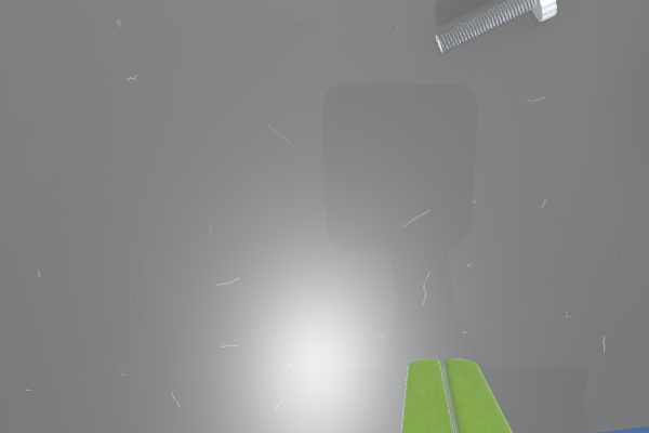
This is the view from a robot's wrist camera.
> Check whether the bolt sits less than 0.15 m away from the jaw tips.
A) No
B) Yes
B
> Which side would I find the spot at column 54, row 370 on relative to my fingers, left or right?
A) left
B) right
A
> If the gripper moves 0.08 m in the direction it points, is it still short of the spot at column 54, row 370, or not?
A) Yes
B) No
A
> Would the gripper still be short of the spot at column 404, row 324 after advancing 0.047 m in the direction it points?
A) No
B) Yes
B
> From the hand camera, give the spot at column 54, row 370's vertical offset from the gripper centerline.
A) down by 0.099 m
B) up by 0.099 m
A
